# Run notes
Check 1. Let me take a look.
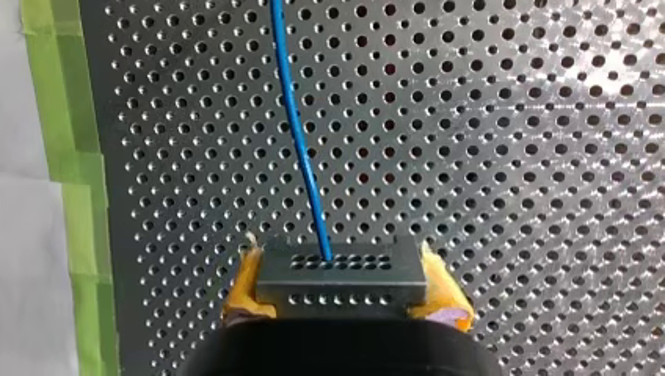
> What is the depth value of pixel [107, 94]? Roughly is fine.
Roughly 0.37 metres.
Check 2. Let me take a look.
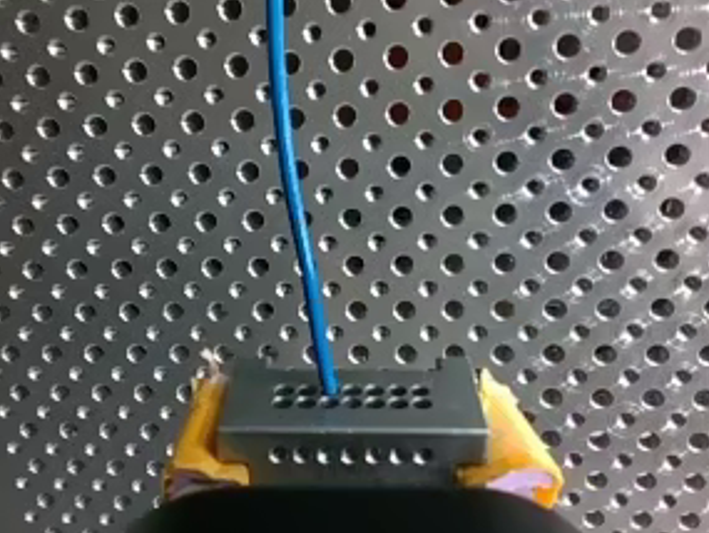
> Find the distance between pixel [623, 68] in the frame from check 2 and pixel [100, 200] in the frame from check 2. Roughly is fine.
Roughly 0.21 metres.
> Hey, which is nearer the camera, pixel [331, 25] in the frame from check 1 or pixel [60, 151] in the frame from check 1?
Pixel [331, 25] in the frame from check 1.
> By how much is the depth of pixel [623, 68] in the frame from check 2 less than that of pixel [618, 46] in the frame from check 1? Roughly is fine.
0.05 metres.
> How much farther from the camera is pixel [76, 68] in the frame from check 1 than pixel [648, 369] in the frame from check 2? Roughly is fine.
0.07 metres.
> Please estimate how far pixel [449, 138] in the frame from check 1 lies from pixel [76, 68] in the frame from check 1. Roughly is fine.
Roughly 0.29 metres.
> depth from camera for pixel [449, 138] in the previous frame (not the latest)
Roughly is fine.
Roughly 0.35 metres.
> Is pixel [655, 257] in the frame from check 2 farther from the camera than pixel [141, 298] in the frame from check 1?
No.
